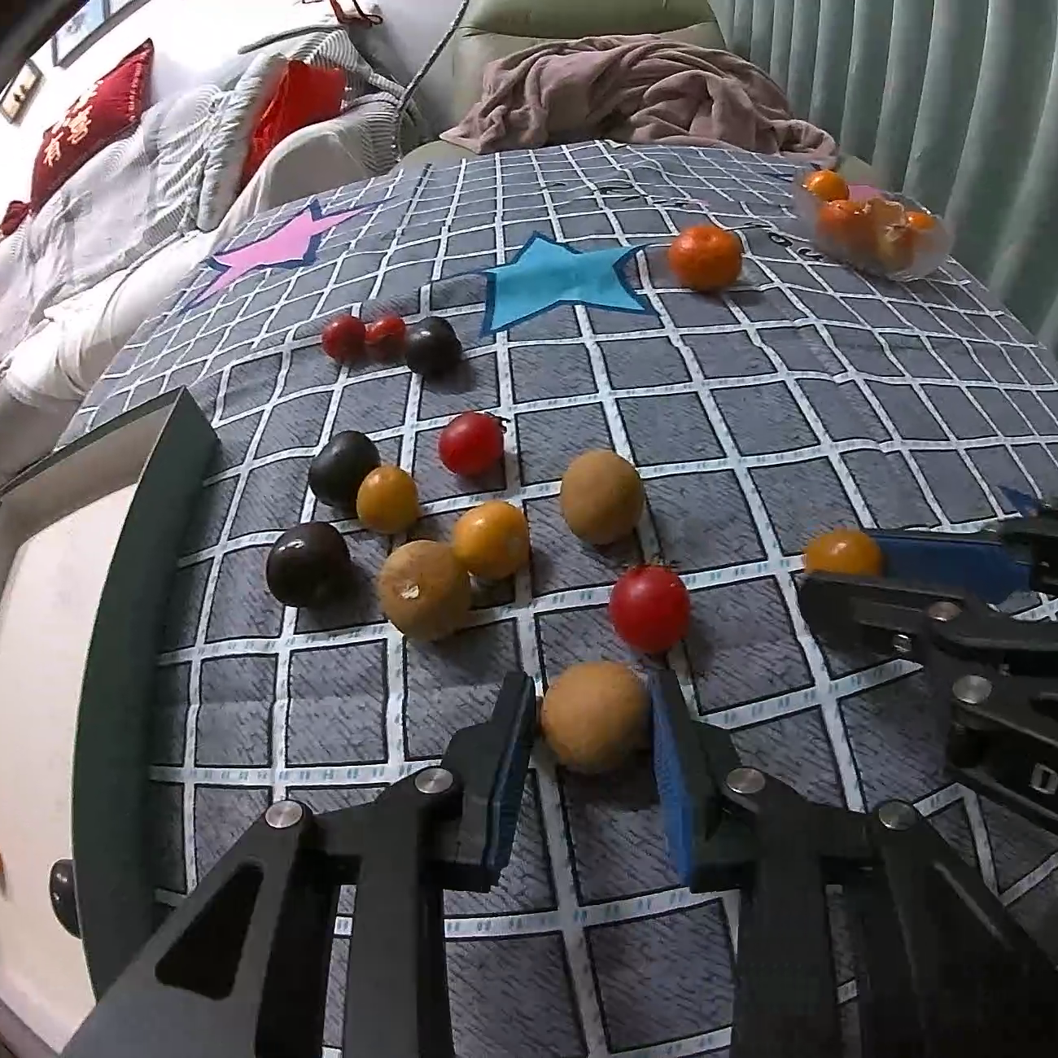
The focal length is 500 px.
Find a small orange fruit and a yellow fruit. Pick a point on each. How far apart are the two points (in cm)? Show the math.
Small orange fruit: at (706, 255), depth ≈ 21.6 cm
Yellow fruit: at (493, 545), depth ≈ 13.5 cm
Difference in the image plane ≈ 17.1 cm
Depth difference = 21.6 − 13.5 = 8.1 cm
Distance = √(difference in the image plane² + depth difference²) = √(17.1² + 8.1²) = 18.9 cm
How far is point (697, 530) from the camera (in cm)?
15.4
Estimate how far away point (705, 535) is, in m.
0.153
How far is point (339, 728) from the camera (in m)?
0.121
